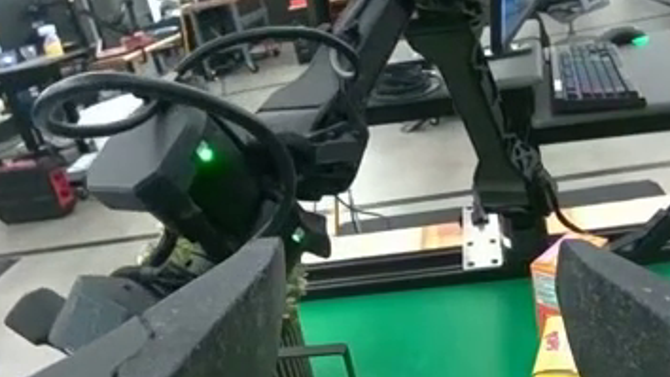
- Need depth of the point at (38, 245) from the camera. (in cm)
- 360.5 centimetres, roughly.
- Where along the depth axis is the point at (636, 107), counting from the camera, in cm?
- Maybe 104.3 centimetres.
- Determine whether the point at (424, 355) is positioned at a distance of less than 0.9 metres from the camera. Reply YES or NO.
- YES
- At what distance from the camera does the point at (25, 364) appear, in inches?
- The depth is 97.8 inches.
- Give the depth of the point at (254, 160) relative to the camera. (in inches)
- I'd estimate 13.7 inches.
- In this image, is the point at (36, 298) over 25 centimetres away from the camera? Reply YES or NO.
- YES
